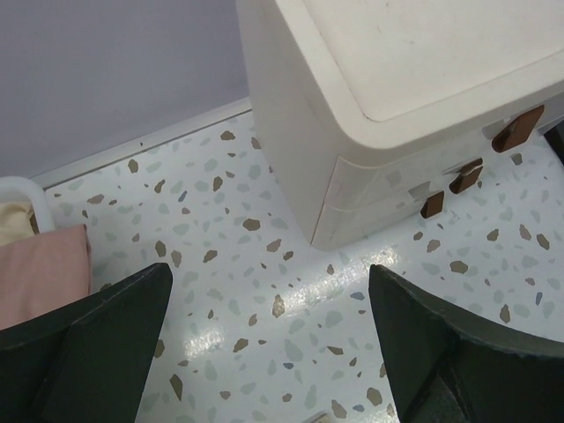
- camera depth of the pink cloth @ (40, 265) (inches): 11.3
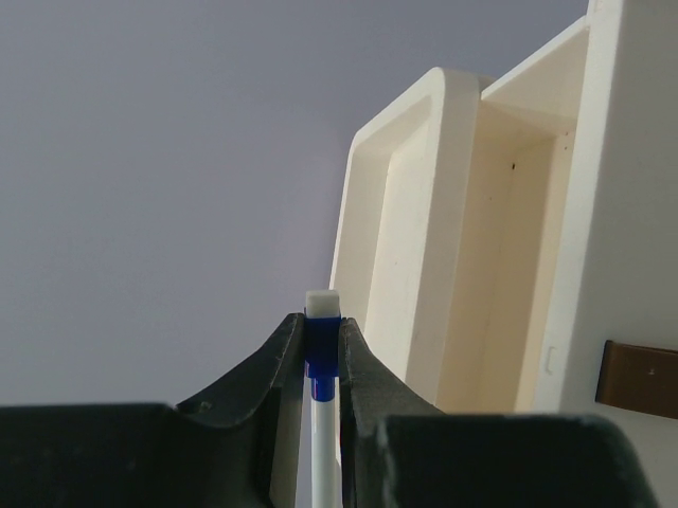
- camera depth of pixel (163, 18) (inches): 15.2
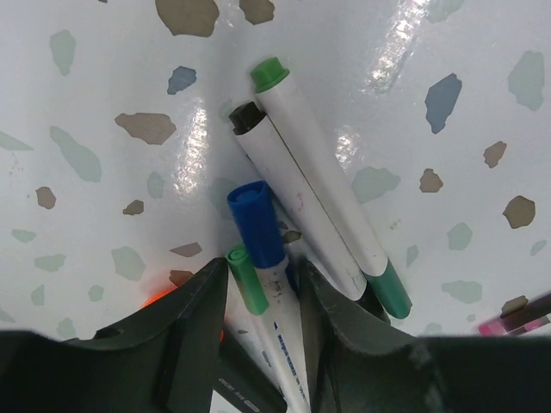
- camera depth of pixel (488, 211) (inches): 5.4
